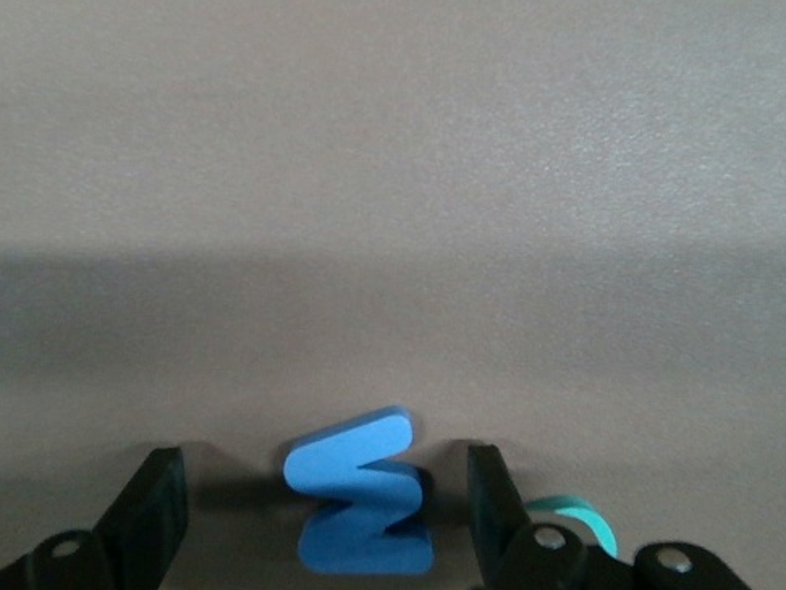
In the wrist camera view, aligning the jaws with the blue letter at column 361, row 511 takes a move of 0.4 in to the right and 0.2 in down.
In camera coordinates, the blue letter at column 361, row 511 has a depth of 5.9 in.
